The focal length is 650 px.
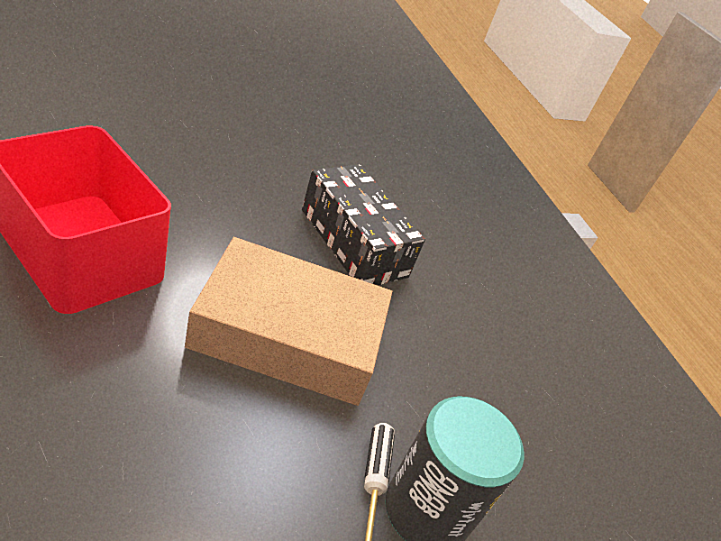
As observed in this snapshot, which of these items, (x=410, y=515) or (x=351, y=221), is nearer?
(x=410, y=515)

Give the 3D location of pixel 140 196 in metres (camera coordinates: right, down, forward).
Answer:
(-0.213, -0.072, 0.632)

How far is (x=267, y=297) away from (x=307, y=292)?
0.04 meters

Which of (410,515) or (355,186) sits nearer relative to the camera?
(410,515)

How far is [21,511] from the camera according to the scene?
453 mm

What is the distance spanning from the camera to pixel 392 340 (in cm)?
66.8

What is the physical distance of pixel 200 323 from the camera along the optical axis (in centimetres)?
56.7

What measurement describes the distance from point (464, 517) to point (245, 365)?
0.768 ft

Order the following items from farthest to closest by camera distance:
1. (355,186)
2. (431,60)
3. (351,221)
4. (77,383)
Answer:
(431,60) → (355,186) → (351,221) → (77,383)

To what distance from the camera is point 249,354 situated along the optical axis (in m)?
0.58

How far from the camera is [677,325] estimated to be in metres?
2.35

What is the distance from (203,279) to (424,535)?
1.071 feet

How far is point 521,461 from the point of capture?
1.516 feet

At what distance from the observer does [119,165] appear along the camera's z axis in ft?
2.12

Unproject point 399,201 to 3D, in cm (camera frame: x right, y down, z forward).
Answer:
(5.1, -9.0, 85.7)

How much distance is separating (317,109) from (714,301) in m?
2.15

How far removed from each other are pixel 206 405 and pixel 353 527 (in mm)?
158

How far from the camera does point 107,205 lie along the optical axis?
0.70 m

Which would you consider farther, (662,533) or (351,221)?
(351,221)

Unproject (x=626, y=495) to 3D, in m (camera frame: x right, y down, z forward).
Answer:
(0.245, 0.207, 0.603)

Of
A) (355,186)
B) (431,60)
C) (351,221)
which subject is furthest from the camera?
(431,60)

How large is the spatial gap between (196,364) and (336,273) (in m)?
0.16

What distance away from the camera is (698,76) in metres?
2.54
